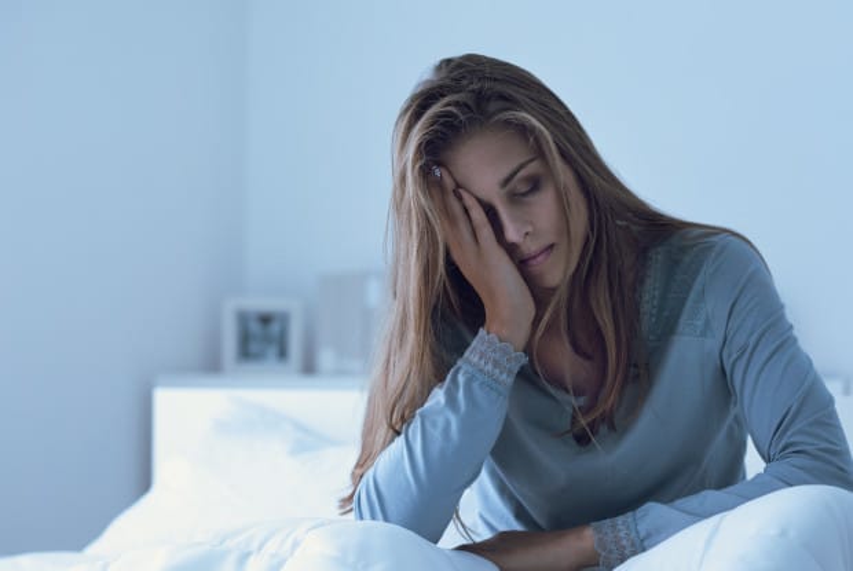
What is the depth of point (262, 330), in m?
2.914
